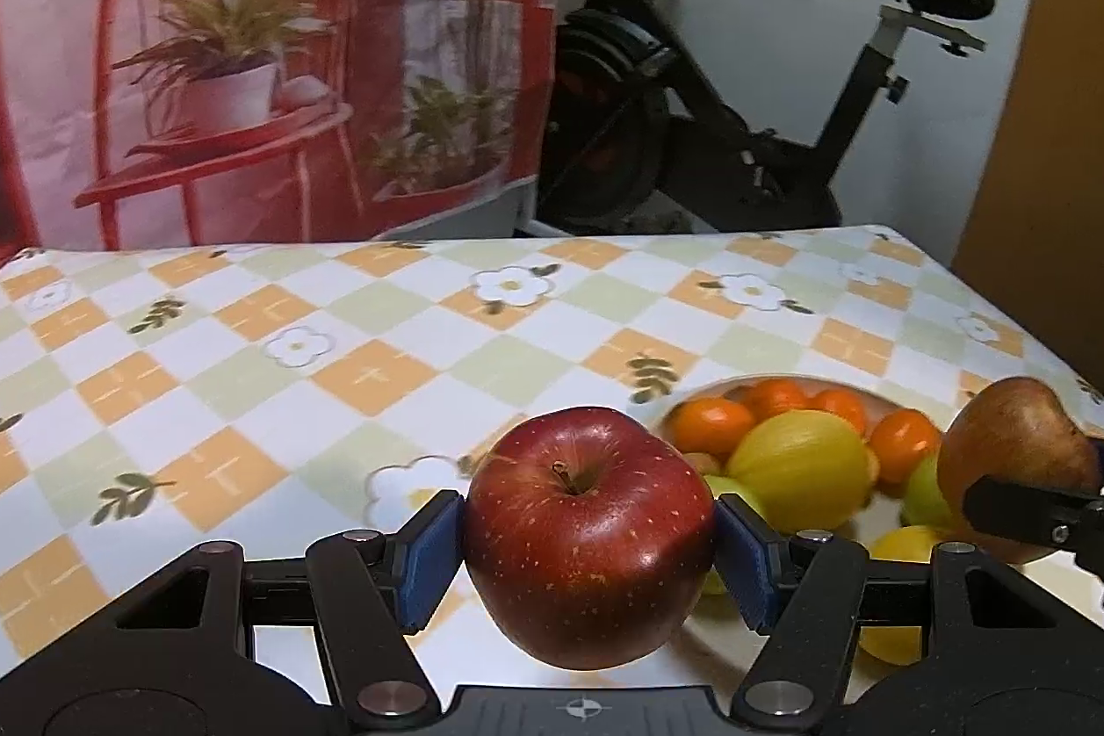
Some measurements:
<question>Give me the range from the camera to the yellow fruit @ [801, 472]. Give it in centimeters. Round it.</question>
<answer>I'd estimate 26 centimeters.</answer>
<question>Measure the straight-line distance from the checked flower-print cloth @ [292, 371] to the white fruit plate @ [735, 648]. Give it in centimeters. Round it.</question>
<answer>~28 centimeters</answer>
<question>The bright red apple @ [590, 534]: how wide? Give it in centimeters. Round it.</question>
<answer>It's about 6 centimeters across.</answer>
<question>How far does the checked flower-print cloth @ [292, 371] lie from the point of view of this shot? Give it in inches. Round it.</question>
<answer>I'd say 14 inches.</answer>
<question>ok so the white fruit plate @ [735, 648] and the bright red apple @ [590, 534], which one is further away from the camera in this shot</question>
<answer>The white fruit plate sits farther back.</answer>
